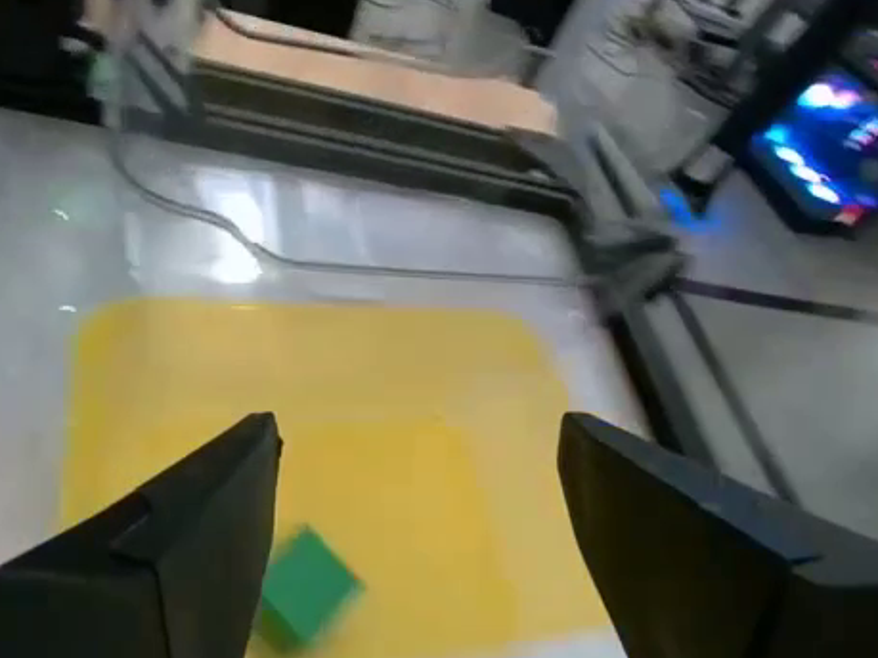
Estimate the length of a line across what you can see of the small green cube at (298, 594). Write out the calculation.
Actual span ~ 3.6 cm
Endpoints: (265, 634), (334, 553)
Span in pixels = sqrt((334 - 265)**2 + (634 - 553)**2) = 106 px
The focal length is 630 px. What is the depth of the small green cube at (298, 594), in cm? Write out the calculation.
Depth = focal length * actual span / span in pixels = 630 * 3.6 / 106 = 21.4 cm
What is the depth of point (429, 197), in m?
0.43
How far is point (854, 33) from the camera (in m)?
1.76
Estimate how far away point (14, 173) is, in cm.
33.8
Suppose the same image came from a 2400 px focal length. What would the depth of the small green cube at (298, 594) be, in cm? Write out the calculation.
Depth = focal length * actual span / span in pixels = 2400 * 3.6 / 106 = 81.5 cm
